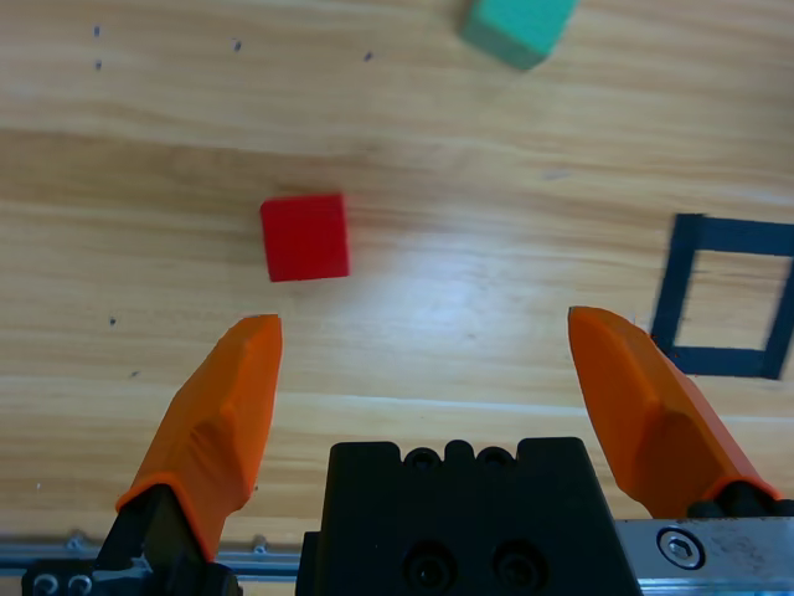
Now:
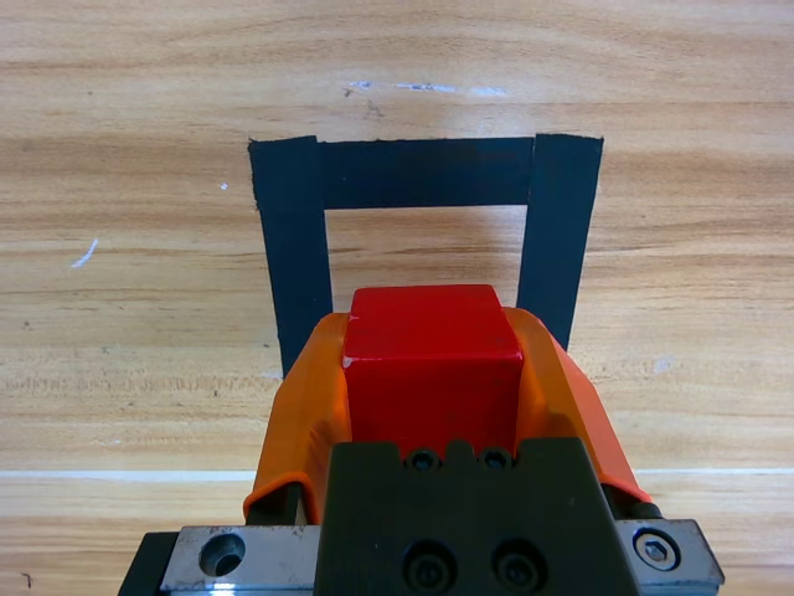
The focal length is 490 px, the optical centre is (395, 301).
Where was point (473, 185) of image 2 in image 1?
[768, 244]
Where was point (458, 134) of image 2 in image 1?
[767, 220]
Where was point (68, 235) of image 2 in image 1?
[567, 249]
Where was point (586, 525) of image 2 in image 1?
on the gripper
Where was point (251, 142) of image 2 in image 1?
[675, 212]
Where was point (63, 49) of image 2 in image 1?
[609, 161]
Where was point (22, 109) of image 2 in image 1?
[577, 185]
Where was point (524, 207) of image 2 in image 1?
[788, 257]
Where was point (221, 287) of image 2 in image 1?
[633, 286]
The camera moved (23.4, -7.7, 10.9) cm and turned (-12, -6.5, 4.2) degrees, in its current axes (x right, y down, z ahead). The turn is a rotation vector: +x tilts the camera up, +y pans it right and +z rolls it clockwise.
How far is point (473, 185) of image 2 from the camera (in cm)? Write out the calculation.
Match in image 1: (768, 244)
Lens distortion: small
With the camera's turn undone = (768, 244) rotated by (12, 6.5, -4.2) degrees = (881, 89)
Parallax in x = 881 − 473 = 408 px
Pixels from centre = 881 − 395 = 486 px
Depth = (focal length × move right − pixels from centre × move ahead) / parallax = (490 × 23.4 − 486 × 10.9) / 408 = (11466 − 5297.4) / 408 = 6168.6 / 408 = 15.1 cm
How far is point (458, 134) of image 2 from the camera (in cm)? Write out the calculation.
Match in image 1: (767, 220)
Lens distortion: small
With the camera's turn undone = (767, 220) rotated by (12, 6.5, -4.2) degrees = (883, 59)
Parallax in x = 883 − 458 = 425 px
Pixels from centre = 883 − 395 = 488 px
Depth = (focal length × move right − pixels from centre × move ahead) / parallax = (490 × 23.4 − 488 × 10.9) / 425 = (11466 − 5319.2) / 425 = 6146.8 / 425 = 14.5 cm
